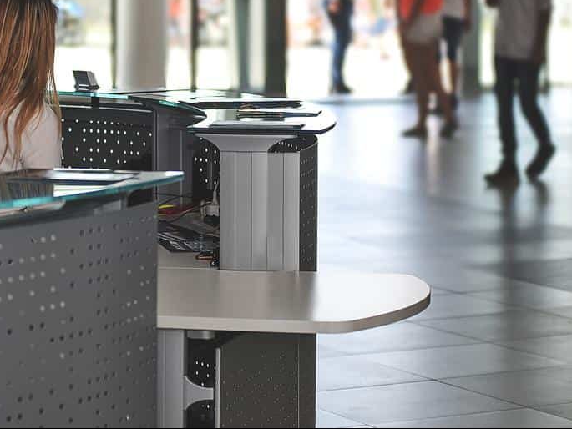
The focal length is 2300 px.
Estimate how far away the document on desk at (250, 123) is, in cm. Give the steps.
Edges: (208, 124), (305, 123)
True span ≈ 26.2 cm
Apparent span = √((305 − 208)² + (124 − 123)²) = 97 px
Distance = focal length × true span / apparent span = 2300 × 26.2 / 97 = 621.2 cm
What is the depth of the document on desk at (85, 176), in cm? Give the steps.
Edges: (43, 176), (137, 176)
True span ≈ 20.5 cm
Apparent span = 137 − 43 = 94 px
Distance = focal length × true span / apparent span = 2300 × 20.5 / 94 = 501.6 cm
